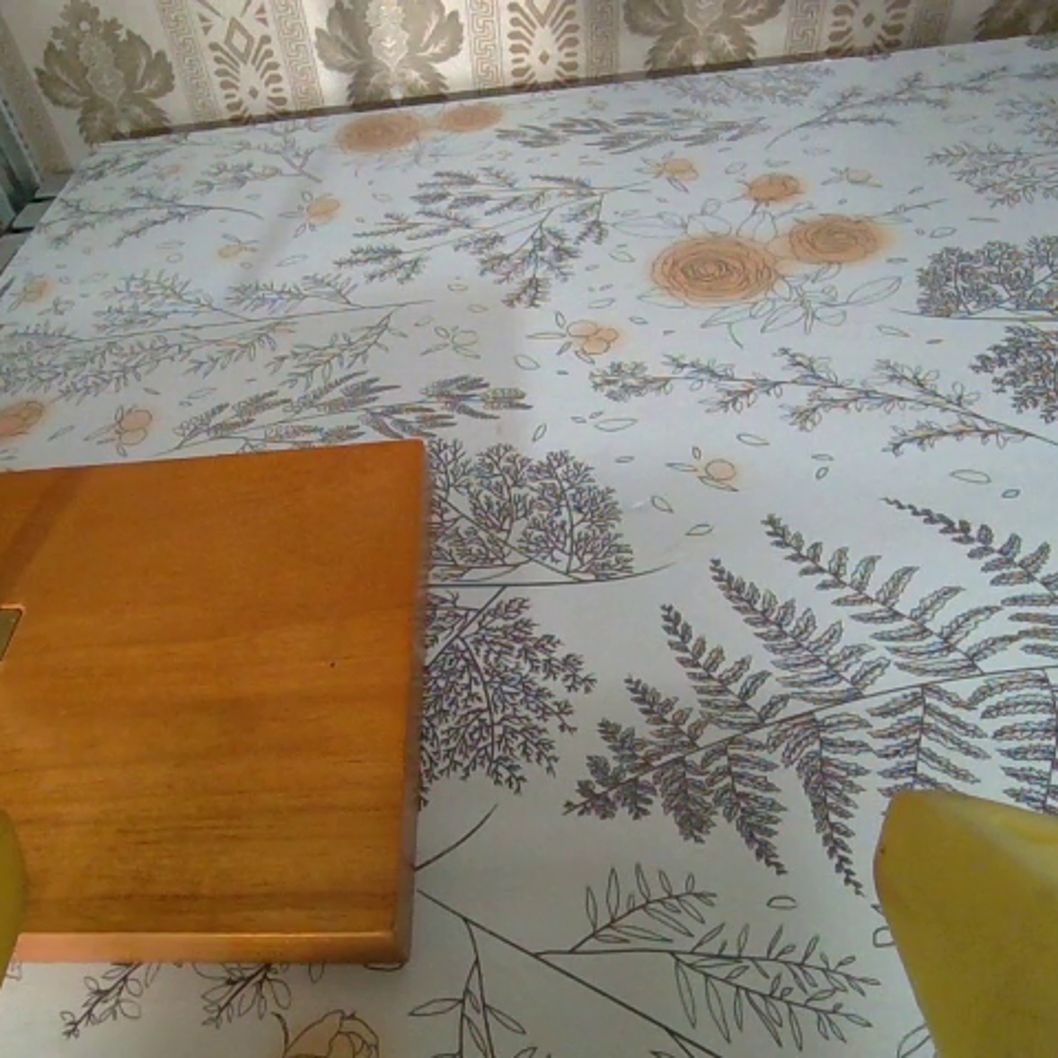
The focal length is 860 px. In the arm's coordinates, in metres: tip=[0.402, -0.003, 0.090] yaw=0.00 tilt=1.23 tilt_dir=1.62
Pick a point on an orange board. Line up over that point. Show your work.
Orange board: at (190, 737)
Going straight down, the gripper lands at: (502, 1028)
Gap right in the image ≈ -0.058 m
Gap up in the image ≈ 0.050 m
Image right, in the arm's axes = (cos(yaw), sin(yaw)) = (cos(0.00), sin(0.00)) = (1.000, 0.000)
Image up, in the arm's axes = (-sin(yaw), cos(yaw)) = (0.000, 1.000)
Move = gap right × image right + gap up × image up = -0.058 × (1.000, 0.000) + 0.050 × (0.000, 1.000) = (-0.058, 0.050) m
New position = tip + move = (0.402, -0.003) + (-0.058, 0.050) = (0.344, 0.047) m
Length of the move = √((-0.058)² + 0.050²) = 0.077 m
Lined up before the move (within 0.02 m)? 0.077 ≥ 0.02, so no
